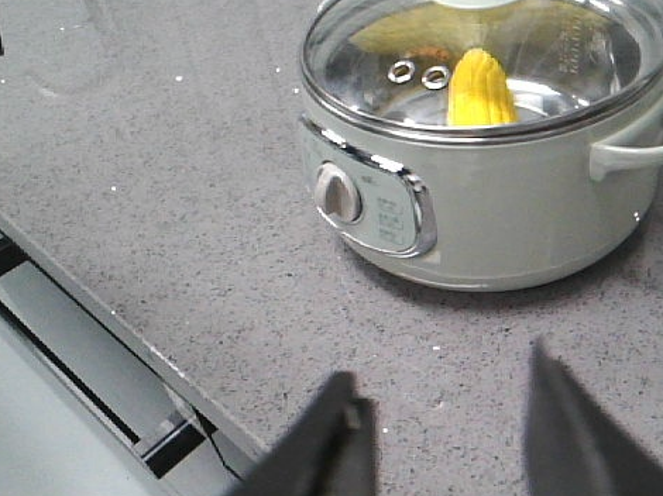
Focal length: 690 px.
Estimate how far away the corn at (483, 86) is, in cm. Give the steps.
Actual span ≈ 4.3 cm
Edge pixels: (449, 86), (507, 86)
Apparent span = 507 - 449 = 58 px
Depth = focal length · actual span / apparent span = 690 · 4.3 / 58 = 51.2 cm
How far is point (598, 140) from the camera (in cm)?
37.8
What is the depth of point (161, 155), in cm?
61.9
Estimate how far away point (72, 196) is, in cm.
58.2
